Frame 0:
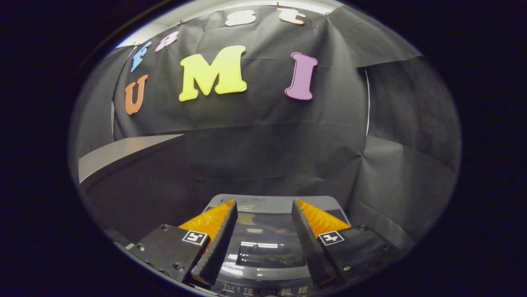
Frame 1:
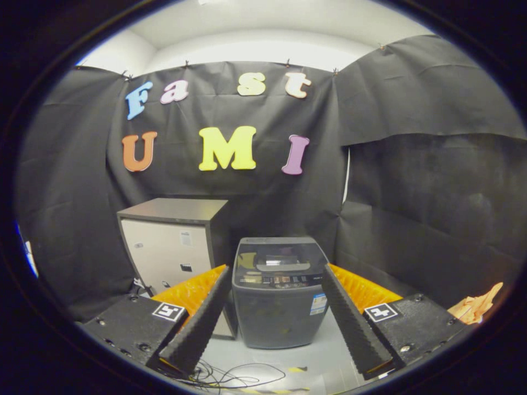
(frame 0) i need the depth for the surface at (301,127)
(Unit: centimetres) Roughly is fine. approximately 52 centimetres
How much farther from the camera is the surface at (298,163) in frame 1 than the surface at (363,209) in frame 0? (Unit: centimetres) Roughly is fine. 52 centimetres
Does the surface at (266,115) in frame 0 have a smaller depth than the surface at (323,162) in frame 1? yes
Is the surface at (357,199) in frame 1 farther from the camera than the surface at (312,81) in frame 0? yes
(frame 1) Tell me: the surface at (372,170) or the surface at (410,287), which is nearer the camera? the surface at (410,287)
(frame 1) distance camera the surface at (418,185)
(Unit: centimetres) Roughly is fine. approximately 50 centimetres
